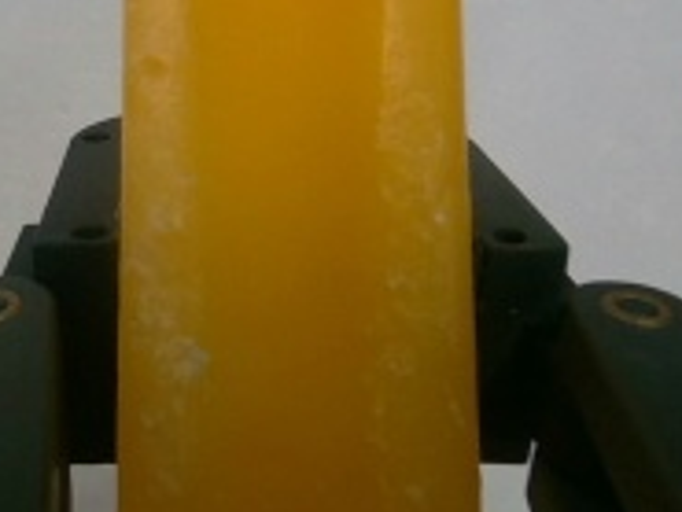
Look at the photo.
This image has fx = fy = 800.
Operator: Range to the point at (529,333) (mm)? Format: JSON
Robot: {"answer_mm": 83}
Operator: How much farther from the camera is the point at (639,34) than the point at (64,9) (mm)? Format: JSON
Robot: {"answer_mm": 48}
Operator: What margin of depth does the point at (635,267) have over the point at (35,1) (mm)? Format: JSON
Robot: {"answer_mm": 38}
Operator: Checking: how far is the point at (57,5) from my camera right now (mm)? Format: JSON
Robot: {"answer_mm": 176}
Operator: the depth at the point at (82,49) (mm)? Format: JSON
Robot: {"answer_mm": 176}
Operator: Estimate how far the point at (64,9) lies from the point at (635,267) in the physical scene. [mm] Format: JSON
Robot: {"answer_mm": 153}
